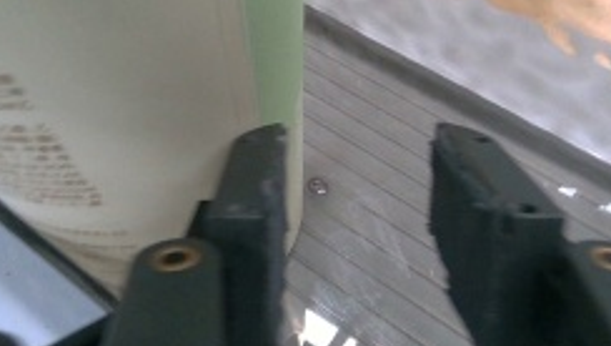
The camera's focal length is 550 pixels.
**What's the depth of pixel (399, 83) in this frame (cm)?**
About 22.7 centimeters.

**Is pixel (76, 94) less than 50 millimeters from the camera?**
No.

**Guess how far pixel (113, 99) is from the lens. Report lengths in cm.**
About 7.6 centimeters.

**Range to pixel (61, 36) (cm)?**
About 6.3 centimeters.

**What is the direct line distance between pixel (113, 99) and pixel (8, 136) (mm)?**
About 17 millimeters.

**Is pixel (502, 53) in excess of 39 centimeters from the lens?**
No.

